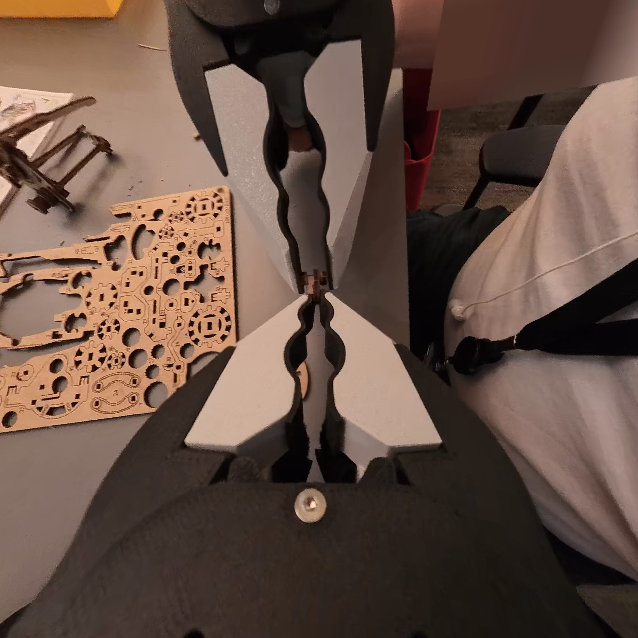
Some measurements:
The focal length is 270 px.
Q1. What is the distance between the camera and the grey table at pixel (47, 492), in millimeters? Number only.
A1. 160

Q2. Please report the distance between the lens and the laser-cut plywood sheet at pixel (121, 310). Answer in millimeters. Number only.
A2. 188

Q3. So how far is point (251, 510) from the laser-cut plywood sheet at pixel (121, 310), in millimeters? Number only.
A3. 192

